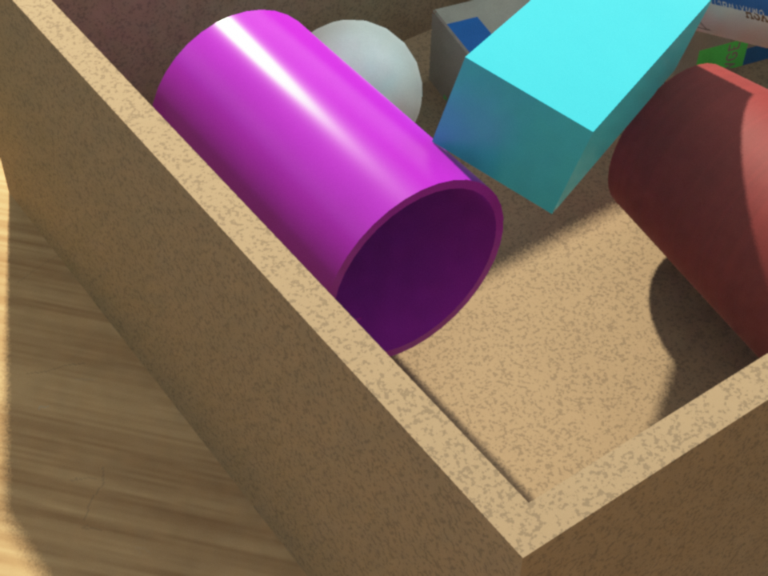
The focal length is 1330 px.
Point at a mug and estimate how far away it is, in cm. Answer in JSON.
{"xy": [335, 174], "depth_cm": 38.7}
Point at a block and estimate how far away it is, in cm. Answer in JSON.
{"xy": [562, 88], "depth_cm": 38.5}
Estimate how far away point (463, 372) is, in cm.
46.2
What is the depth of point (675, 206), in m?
0.45
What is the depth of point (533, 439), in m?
0.44
